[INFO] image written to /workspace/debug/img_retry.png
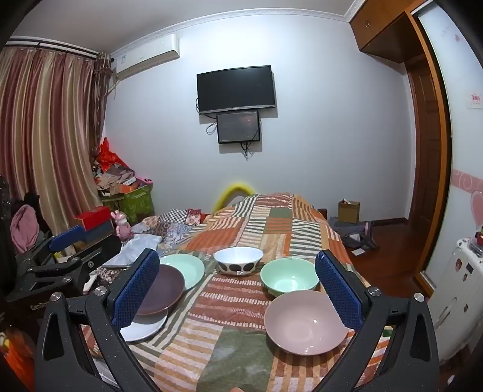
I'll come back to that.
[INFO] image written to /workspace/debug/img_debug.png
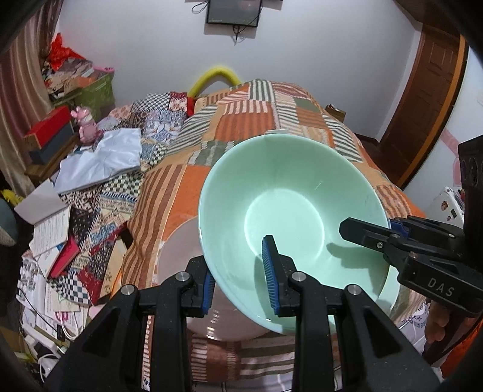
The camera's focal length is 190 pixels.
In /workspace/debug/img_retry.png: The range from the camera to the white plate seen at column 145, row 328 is 29.2 cm.
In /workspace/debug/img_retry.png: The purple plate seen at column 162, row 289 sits 40.6 cm from the camera.
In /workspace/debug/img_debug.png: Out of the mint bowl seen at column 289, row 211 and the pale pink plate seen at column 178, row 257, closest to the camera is the mint bowl.
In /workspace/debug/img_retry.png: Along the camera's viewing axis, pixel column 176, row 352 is 24.0 cm out.
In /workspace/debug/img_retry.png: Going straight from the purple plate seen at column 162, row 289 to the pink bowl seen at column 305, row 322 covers 34.0 cm.
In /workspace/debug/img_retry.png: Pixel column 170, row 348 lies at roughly 24.9 cm from the camera.
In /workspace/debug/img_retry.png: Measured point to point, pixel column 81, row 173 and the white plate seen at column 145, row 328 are 184.9 cm apart.
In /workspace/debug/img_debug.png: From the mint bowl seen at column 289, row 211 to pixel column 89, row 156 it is 80.0 cm.
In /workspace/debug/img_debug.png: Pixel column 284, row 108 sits 62.6 cm from the camera.
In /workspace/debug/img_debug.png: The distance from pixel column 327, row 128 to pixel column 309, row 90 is 125.1 cm.
